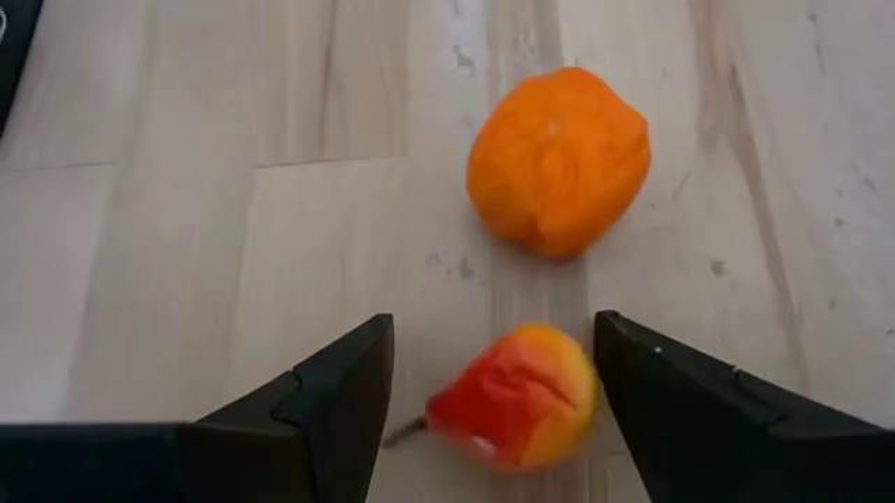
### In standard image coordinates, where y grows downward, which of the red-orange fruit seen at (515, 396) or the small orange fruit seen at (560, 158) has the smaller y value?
the small orange fruit

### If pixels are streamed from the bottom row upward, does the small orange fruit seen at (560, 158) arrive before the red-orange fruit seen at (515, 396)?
no

